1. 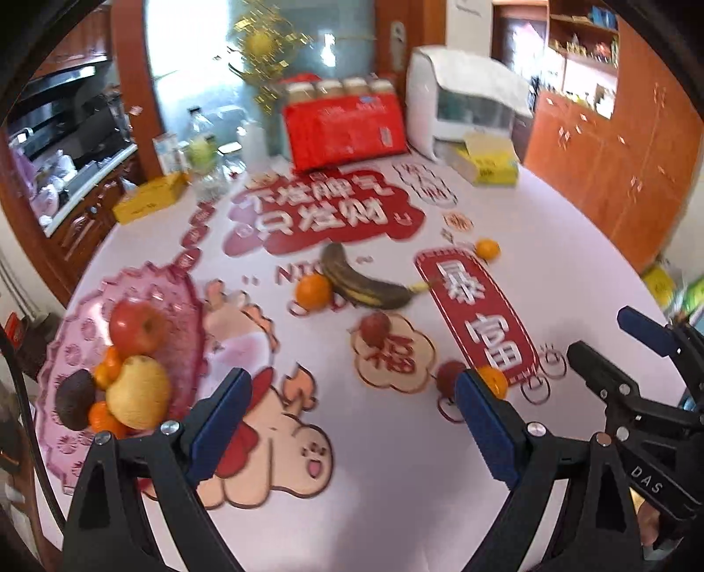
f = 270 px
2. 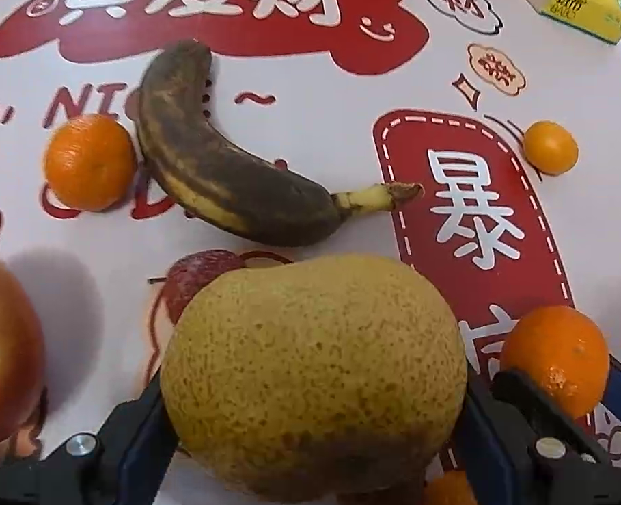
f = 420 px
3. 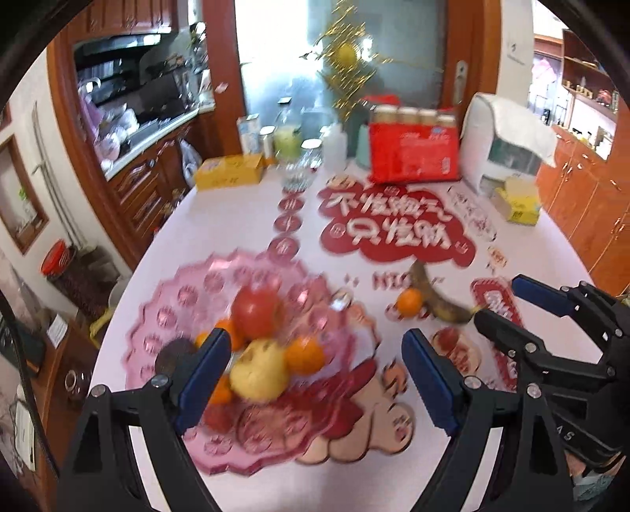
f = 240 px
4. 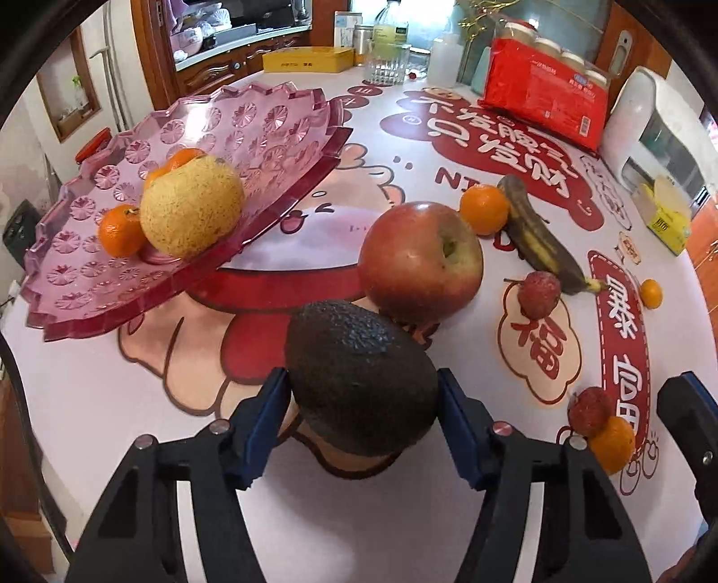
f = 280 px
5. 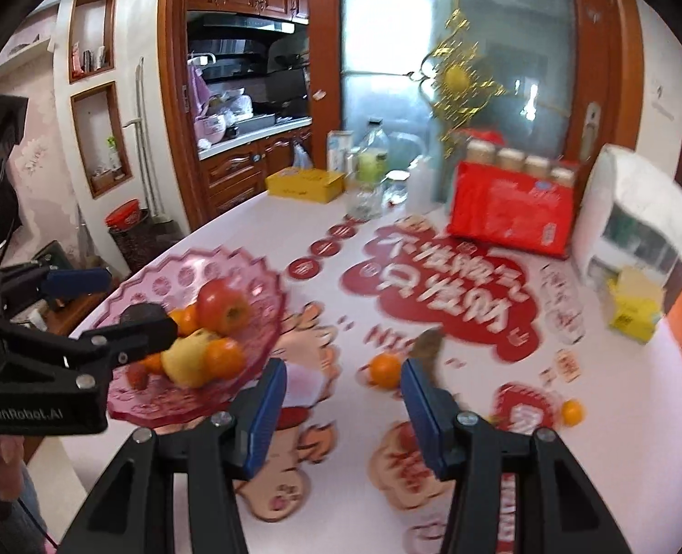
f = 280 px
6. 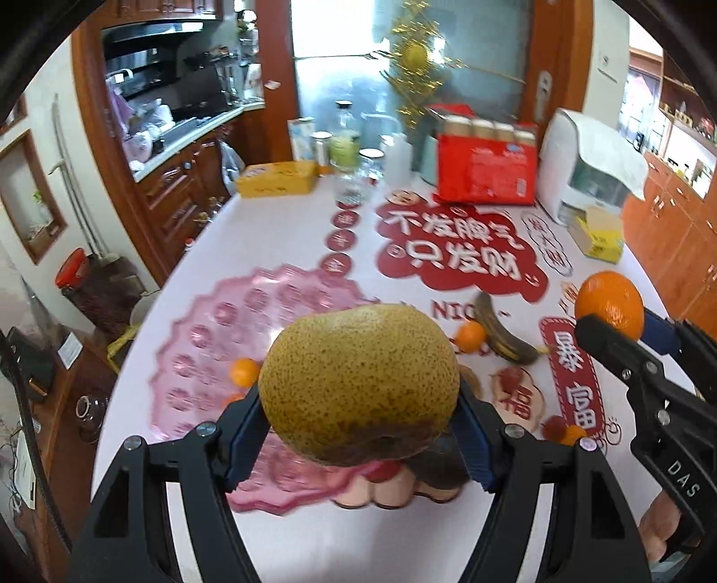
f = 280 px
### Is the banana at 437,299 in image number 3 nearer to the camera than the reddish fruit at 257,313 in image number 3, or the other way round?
That's the reddish fruit.

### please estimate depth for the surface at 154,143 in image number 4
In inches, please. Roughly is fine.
I'd estimate 8 in.

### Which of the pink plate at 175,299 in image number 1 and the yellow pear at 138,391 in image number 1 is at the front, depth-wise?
The yellow pear, by the look of it.

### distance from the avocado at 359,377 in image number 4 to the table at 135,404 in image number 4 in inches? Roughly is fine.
6 in

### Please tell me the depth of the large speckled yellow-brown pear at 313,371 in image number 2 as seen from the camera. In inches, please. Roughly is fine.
About 3 in.

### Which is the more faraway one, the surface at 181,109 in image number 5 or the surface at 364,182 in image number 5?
That's the surface at 181,109 in image number 5.

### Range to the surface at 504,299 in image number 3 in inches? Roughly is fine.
I'd say 13 in.

